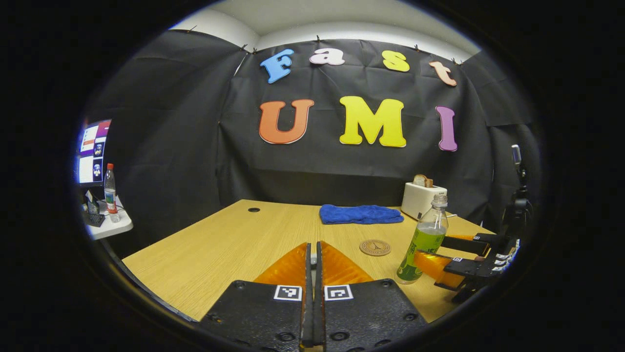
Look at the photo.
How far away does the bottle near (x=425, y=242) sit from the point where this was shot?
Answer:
0.174 meters
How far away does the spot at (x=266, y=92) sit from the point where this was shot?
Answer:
0.811 meters
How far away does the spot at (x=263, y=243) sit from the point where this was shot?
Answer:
0.376 meters
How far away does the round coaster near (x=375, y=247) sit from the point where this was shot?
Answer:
0.361 meters
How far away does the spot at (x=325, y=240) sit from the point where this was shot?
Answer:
0.417 meters
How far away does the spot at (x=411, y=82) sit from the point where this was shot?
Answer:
0.632 meters
